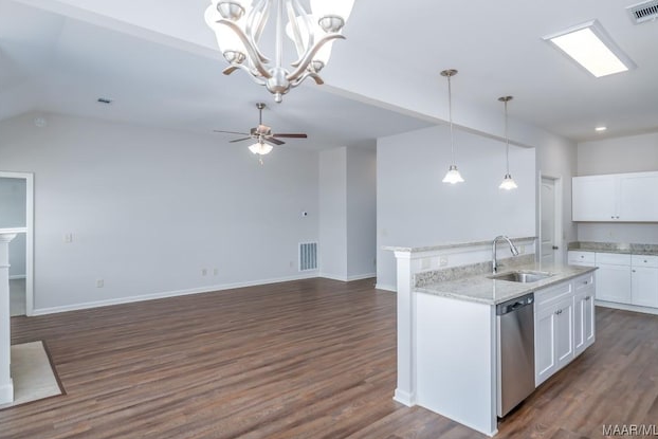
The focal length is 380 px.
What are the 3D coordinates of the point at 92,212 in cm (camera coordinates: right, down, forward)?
(-363, -11, 589)

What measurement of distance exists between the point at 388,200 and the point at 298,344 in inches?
145

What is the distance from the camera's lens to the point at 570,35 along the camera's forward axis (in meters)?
2.74

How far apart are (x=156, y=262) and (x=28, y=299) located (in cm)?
175

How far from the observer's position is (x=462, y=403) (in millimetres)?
2574

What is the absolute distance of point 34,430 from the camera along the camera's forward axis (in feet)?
8.30

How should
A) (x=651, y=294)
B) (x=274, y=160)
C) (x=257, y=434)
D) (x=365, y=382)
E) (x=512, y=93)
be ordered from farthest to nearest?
(x=274, y=160) → (x=651, y=294) → (x=512, y=93) → (x=365, y=382) → (x=257, y=434)

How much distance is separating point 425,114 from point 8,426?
4075 millimetres

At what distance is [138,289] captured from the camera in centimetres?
633

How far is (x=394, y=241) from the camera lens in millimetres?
7000

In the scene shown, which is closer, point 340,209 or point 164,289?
point 164,289

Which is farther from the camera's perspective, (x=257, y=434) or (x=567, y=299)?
(x=567, y=299)

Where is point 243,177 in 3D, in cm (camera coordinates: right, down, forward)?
(-169, -84, 759)

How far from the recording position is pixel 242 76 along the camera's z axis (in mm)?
3935

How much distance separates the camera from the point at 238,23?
162cm

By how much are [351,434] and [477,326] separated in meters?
1.07

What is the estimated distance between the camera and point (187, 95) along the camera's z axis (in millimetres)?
4643

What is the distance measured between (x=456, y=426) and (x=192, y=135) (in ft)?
20.3

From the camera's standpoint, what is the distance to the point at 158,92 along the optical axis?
4.54 meters

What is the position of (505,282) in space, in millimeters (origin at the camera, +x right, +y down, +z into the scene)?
(1414, 509, 3051)

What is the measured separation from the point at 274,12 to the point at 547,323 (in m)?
3.09

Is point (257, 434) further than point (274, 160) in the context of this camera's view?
No

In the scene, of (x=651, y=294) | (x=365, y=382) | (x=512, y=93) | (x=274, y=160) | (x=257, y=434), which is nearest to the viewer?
(x=257, y=434)
